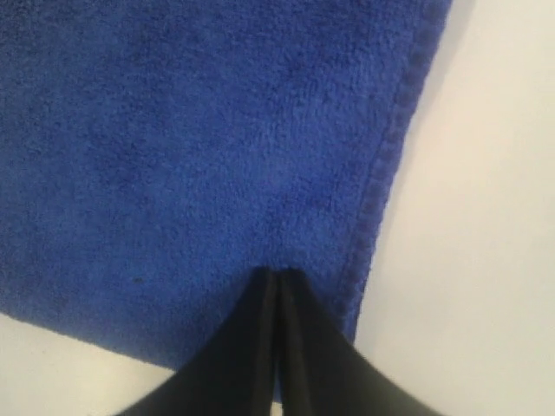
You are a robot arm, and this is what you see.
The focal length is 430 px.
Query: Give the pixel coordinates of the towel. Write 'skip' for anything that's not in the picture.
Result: (199,130)
